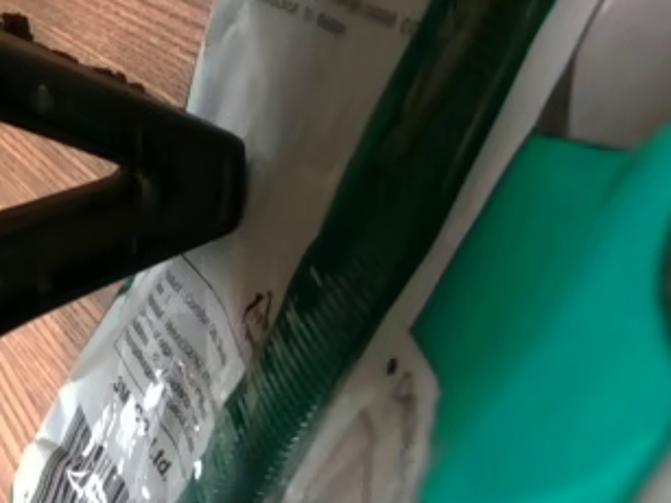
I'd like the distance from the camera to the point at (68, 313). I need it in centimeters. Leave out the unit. 15.7
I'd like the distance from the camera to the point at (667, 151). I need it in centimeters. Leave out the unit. 7.5
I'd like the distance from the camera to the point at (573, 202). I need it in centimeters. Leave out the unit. 7.9
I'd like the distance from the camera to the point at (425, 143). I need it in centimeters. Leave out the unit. 8.9
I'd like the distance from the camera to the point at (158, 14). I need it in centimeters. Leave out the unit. 13.6
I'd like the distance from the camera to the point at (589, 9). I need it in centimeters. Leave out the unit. 7.8
